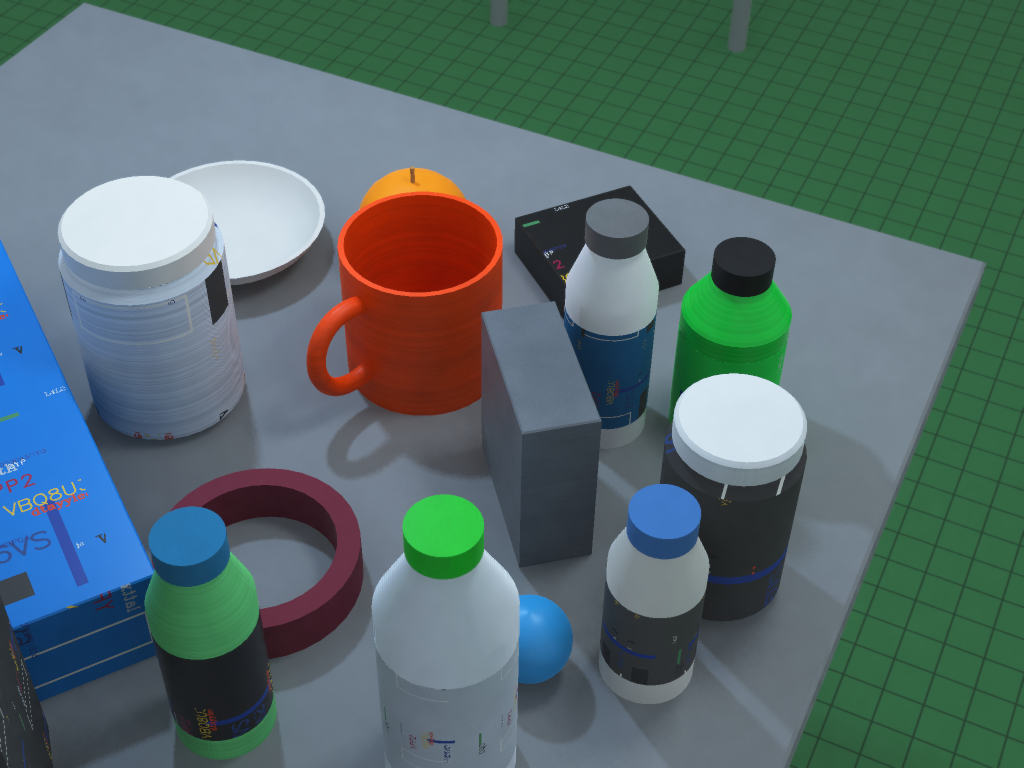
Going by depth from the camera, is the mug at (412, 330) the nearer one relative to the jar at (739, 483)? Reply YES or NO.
NO
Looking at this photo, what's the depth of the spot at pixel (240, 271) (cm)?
89.1 centimetres
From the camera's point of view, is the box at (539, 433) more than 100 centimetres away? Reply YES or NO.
NO
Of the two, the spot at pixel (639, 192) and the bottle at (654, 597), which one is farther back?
the spot at pixel (639, 192)
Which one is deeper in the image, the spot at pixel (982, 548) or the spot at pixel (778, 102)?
the spot at pixel (778, 102)
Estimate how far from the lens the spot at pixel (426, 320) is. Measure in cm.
76.6 centimetres
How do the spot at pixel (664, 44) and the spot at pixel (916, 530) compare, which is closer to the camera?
the spot at pixel (916, 530)
